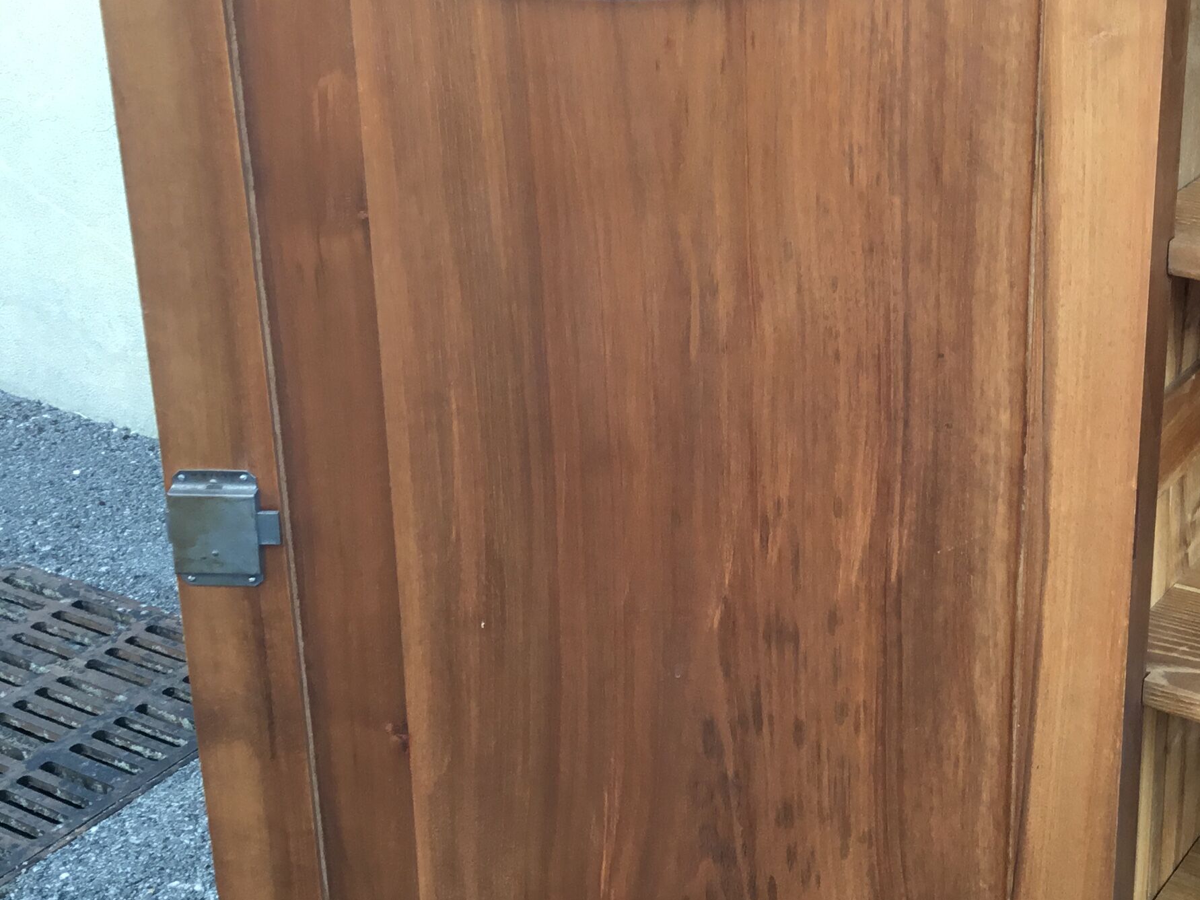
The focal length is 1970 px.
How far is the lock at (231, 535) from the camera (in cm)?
116.8
